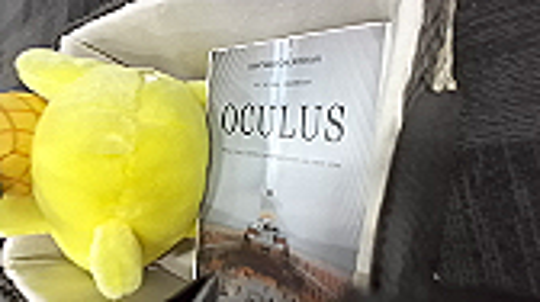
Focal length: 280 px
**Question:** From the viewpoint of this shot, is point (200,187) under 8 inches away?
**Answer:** no

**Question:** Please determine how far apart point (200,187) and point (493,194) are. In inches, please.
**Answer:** 10.0 inches

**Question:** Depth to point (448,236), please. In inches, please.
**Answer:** 9.3 inches

